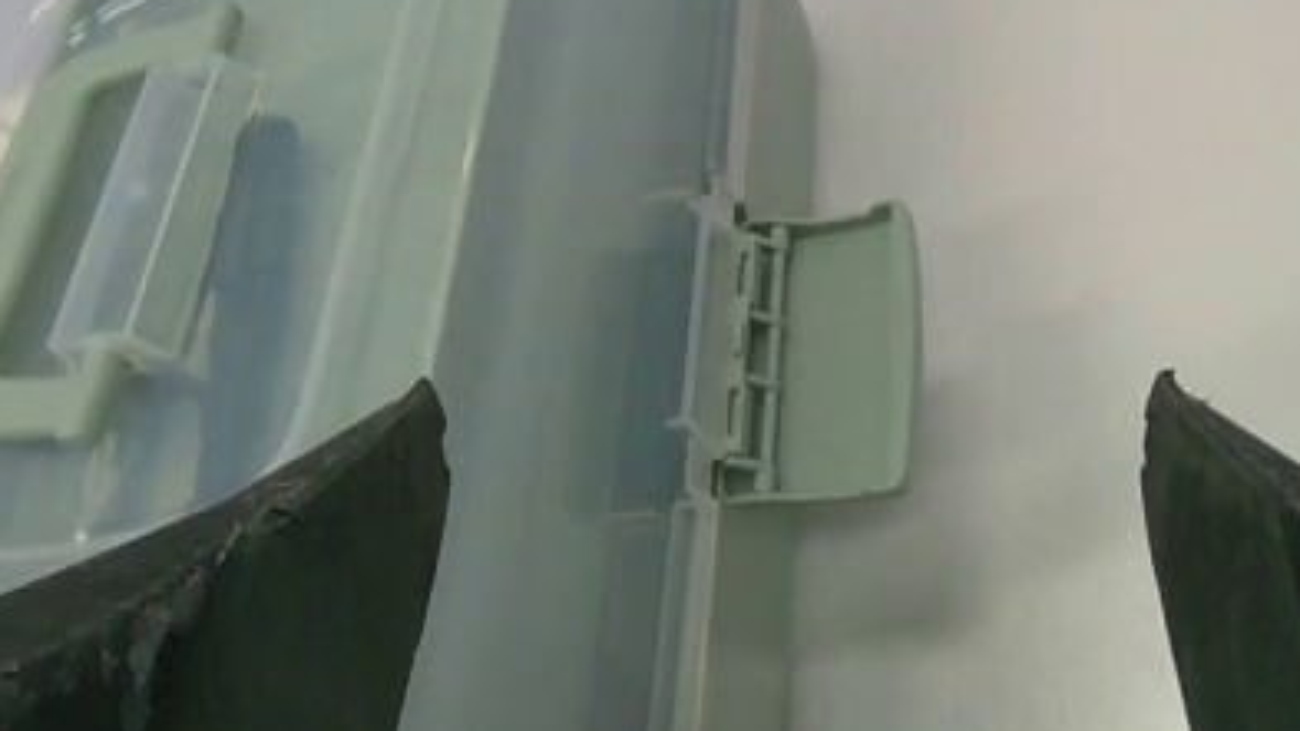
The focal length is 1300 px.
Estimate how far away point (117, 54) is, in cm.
35.6
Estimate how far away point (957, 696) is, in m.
0.40
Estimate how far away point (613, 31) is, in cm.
37.5
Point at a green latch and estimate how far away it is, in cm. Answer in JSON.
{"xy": [818, 352], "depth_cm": 36.6}
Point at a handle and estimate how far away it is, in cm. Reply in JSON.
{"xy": [90, 266], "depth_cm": 30.8}
